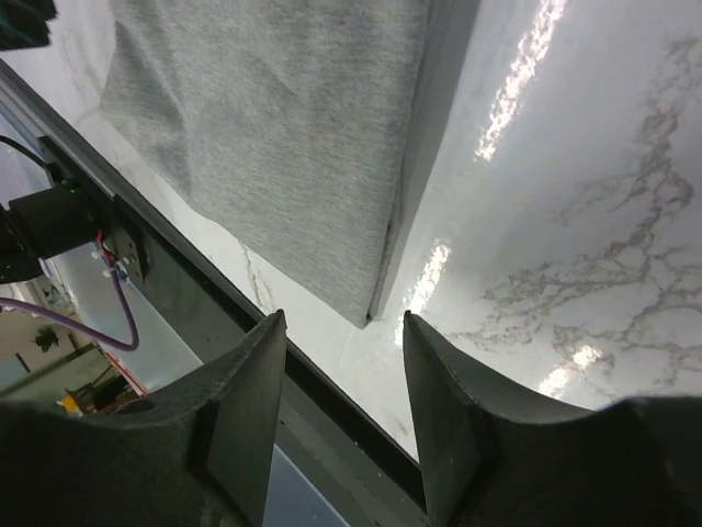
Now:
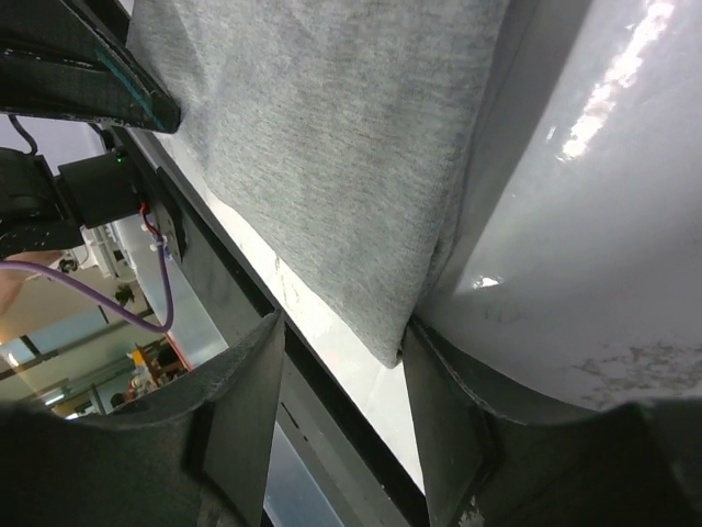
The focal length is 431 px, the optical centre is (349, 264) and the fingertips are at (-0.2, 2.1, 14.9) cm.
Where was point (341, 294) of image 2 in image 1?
[318, 276]
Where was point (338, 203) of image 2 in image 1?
[313, 205]
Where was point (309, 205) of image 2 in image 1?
[290, 210]
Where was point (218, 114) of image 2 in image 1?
[207, 148]
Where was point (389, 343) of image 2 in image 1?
[362, 304]
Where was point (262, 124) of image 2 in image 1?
[254, 153]
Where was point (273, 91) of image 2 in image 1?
[265, 130]
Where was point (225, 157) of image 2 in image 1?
[213, 180]
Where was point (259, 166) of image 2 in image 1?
[246, 184]
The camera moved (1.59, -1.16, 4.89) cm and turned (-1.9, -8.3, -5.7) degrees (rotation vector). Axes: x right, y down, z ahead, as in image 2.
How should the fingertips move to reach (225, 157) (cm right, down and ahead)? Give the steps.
In image 1: (213, 180)
Lens distortion: small
Without the rotation = (213, 180) rotated by (1.9, 8.3, 5.7) degrees = (288, 158)
Shift in x = 288 - 225 = 63 px
Pixels from centre = 288 - 349 = -61 px
Depth = (focal length * move right - pixels from centre * move ahead) / shift = (431 * 1.59 - (-61) * 4.89) / 63 = (685.29 - (-298.29)) / 63 = 983.58 / 63 = 15.6 cm
Right of the camera = (x - centre x) * depth / focal length = (225 - 349) * 15.6 / 431 = -4.5 cm
Down from the camera = (y - centre y) * depth / focal length = (157 - 264) * 15.6 / 431 = -3.9 cm
From the fingertips = (right, down, depth) - fingertips = (-4.5, -3.9, 15.6) - (-0.2, 2.1, 14.9) = (-4.3, -6.0, 0.7) cm
Between the fingers? no
